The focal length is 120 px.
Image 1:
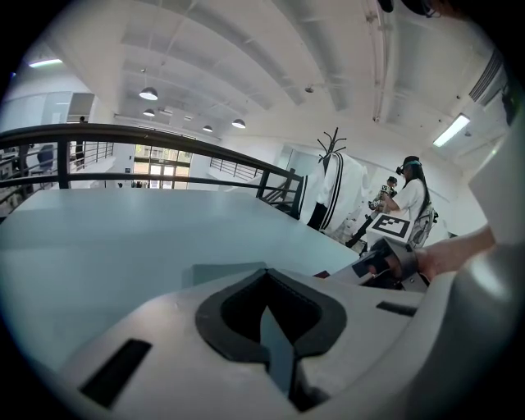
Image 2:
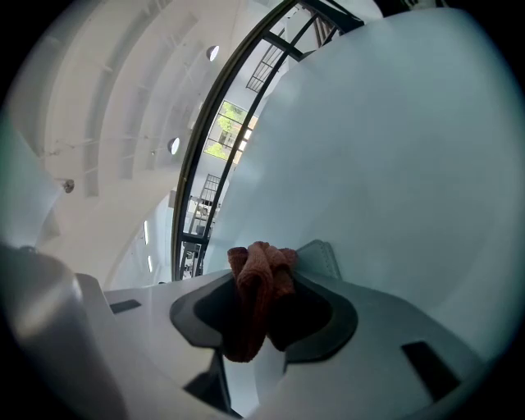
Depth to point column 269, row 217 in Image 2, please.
About 19 cm.

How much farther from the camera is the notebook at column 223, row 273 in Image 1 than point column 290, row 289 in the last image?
13 cm.

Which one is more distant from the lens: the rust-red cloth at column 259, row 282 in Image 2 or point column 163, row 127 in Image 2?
Point column 163, row 127 in Image 2.

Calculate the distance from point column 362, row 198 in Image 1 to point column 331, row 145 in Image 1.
About 106 cm.

